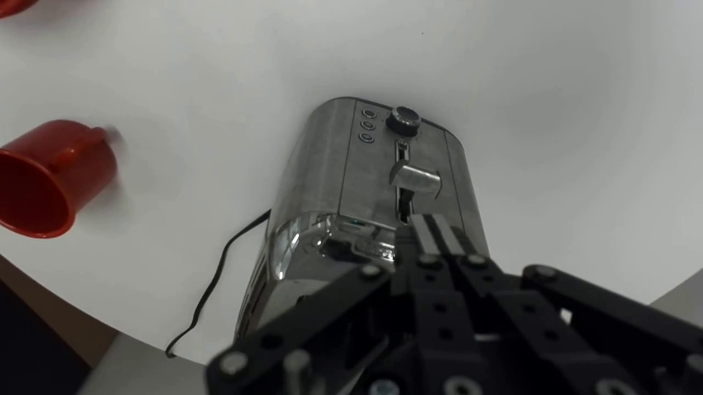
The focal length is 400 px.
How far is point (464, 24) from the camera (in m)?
0.323
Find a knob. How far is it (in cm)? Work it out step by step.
Position in the image: (403, 122)
Endpoints: (389, 116), (419, 126)
Size in pixels = √((419 − 389)² + (126 − 116)²) = 32 px
Actual size ≈ 2.5 cm
Depth = focal length × actual size ÷ size in pixels = 400 × 2.5 ÷ 32 = 31.2 cm
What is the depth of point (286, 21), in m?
0.331
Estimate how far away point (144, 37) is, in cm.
34.7
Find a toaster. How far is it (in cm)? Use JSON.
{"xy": [362, 191], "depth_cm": 24.7}
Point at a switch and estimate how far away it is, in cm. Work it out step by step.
Position in the image: (418, 180)
Endpoints: (391, 170), (440, 188)
Size in pixels = √((440 − 391)² + (188 − 170)²) = 52 px
Actual size ≈ 3.3 cm
Depth = focal length × actual size ÷ size in pixels = 400 × 3.3 ÷ 52 = 25.4 cm
